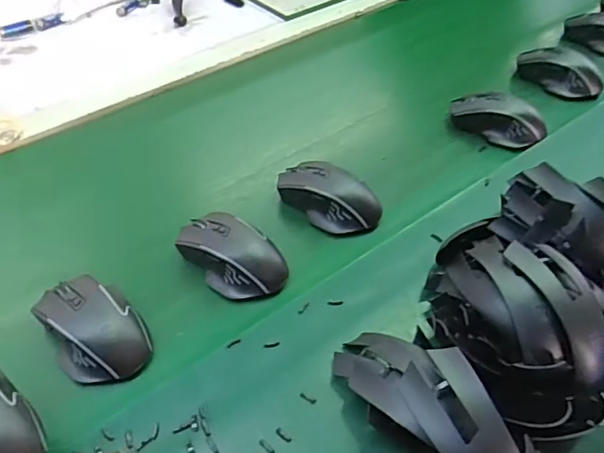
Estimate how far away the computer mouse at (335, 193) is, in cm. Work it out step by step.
Opposite edges: (289, 167), (372, 229)
Actual size ~ 11.1 cm
Apparent size = sqrt((372 - 289)**2 + (229 - 167)**2) = 104 px
Focal length ~ 530 px
Depth = focal length * actual size / apparent size = 530 * 11.1 / 104 = 56.6 cm
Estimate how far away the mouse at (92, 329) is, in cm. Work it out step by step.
Opposite edges: (68, 280), (123, 381)
Actual size ~ 9.9 cm
Apparent size = sqrt((123 - 68)**2 + (381 - 280)**2) = 115 px
Depth = focal length * actual size / apparent size = 530 * 9.9 / 115 = 45.6 cm
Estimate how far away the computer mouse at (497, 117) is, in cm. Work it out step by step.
Opposite edges: (454, 99), (543, 139)
Actual size ~ 12.0 cm
Apparent size = sqrt((543 - 454)**2 + (139 - 99)**2) = 98 px
Depth = focal length * actual size / apparent size = 530 * 12.0 / 98 = 64.9 cm
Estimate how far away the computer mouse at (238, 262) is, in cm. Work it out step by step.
Opposite edges: (199, 218), (268, 296)
Actual size ~ 10.0 cm
Apparent size = sqrt((268 - 199)**2 + (296 - 218)**2) = 104 px
Depth = focal length * actual size / apparent size = 530 * 10.0 / 104 = 51.0 cm
